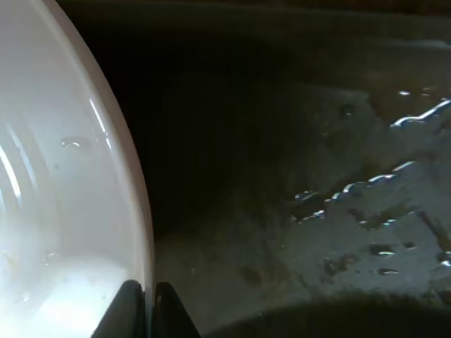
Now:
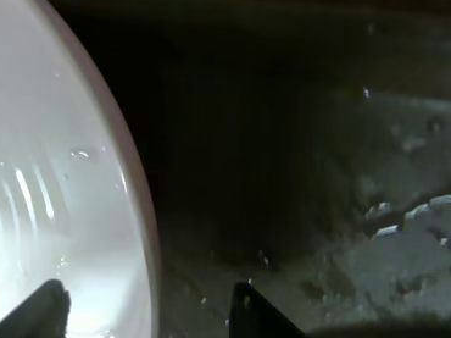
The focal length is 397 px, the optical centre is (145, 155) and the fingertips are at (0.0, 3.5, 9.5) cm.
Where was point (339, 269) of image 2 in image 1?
[273, 254]
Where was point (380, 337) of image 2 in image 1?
[309, 318]
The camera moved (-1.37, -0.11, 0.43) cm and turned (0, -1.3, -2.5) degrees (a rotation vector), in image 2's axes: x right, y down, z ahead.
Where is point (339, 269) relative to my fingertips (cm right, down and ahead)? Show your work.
In image 1: (273, 254)
Lens distortion: small
With the camera's turn undone = (273, 254) rotated by (0, 1.3, 2.5) degrees = (279, 260)
Parallax in x = 279 - 339 = -60 px
Pixels from centre = 279 - 145 = 134 px
Depth = (focal length * move right - pixels from centre * move ahead) / parallax = (397 * (-1.37) - 134 * 0.43) / (-60) = (-543.89 - 57.62) / (-60) = -601.51 / (-60) = 10.0 cm
Right of the camera = (x - centre x) * depth / focal length = (339 - 145) * 10.0 / 397 = 4.9 cm
Down from the camera = (y - centre y) * depth / focal length = (269 - 155) * 10.0 / 397 = 2.9 cm
Offset = (right, down, depth) - fingertips = (4.9, 2.9, 10.0) - (0.0, 3.5, 9.5) = (4.9, -0.6, 0.5) cm
Would closing now pinch that exact spot? maybe
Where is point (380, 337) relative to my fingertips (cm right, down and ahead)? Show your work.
In image 1: (309, 318)
Lens distortion: small
With the camera's turn undone = (309, 318) rotated by (0, 1.3, 2.5) degrees = (312, 327)
Parallax in x = 312 - 380 = -68 px
Pixels from centre = 312 - 145 = 167 px
Depth = (focal length * move right - pixels from centre * move ahead) / parallax = (397 * (-1.37) - 167 * 0.43) / (-68) = (-543.89 - 71.81) / (-68) = -615.7 / (-68) = 9.1 cm
Right of the camera = (x - centre x) * depth / focal length = (380 - 145) * 9.1 / 397 = 5.4 cm
Down from the camera = (y - centre y) * depth / focal length = (337 - 155) * 9.1 / 397 = 4.2 cm
Offset = (right, down, depth) - fingertips = (5.4, 4.2, 9.1) - (0.0, 3.5, 9.5) = (5.4, 0.7, -0.4) cm
Would closing now pinch that exact spot? no
